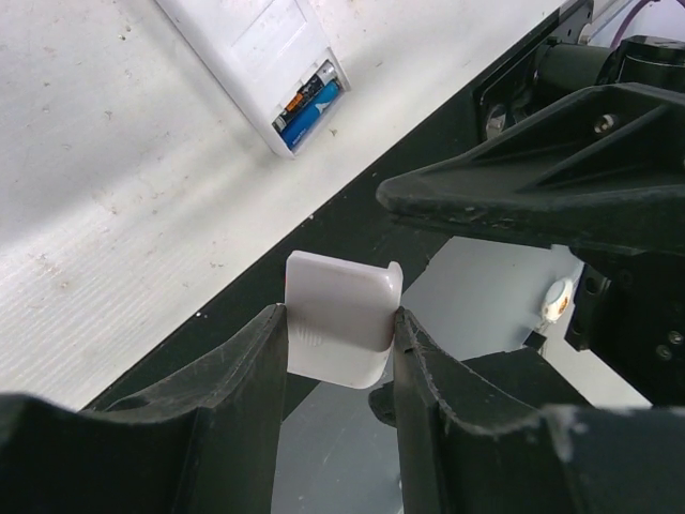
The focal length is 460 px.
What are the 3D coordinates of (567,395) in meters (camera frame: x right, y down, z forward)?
(0.084, 0.052, 0.168)

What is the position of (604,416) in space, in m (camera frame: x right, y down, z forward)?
(0.018, 0.011, 0.032)

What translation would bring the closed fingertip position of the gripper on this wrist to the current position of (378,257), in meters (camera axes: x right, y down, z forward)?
(0.027, -0.018, 0.199)

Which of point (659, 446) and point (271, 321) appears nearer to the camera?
point (659, 446)

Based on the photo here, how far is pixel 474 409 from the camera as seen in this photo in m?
0.069

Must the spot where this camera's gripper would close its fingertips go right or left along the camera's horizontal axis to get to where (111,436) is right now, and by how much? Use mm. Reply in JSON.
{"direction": "left", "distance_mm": 21}

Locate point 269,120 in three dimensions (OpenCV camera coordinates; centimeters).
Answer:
(-3.4, -6.4, 21.8)

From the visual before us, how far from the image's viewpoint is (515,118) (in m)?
0.404

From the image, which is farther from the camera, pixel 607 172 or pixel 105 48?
pixel 105 48

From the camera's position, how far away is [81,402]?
0.723ft

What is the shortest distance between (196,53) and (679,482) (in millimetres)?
209

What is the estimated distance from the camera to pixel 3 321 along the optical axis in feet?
0.600

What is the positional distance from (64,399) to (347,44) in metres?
0.226

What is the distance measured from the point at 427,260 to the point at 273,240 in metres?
0.178

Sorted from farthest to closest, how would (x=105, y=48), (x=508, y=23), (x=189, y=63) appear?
(x=508, y=23), (x=189, y=63), (x=105, y=48)

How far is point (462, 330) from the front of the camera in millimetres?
532

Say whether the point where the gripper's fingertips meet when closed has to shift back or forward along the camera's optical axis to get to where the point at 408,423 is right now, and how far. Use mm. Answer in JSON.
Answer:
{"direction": "back", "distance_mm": 56}

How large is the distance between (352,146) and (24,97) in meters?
0.170

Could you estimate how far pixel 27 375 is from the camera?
0.197 meters

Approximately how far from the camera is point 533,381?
6.83 inches

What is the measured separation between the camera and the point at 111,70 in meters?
0.177

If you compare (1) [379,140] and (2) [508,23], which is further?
(2) [508,23]

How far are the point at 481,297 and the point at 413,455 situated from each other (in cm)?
47.2

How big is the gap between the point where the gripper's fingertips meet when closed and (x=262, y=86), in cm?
11.5

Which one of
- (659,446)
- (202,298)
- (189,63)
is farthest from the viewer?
(202,298)

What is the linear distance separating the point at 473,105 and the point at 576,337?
0.783ft

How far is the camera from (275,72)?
0.208 meters
